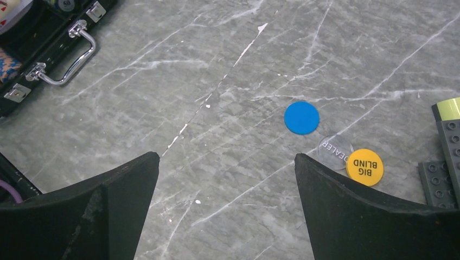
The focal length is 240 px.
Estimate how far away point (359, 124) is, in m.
0.34
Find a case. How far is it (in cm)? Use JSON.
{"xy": [31, 41], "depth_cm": 41.5}
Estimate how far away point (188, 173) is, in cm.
34.2
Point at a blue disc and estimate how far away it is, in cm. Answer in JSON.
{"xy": [301, 114], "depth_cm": 34.8}
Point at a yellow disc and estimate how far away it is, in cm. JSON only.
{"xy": [364, 164], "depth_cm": 31.9}
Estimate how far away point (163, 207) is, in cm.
33.3
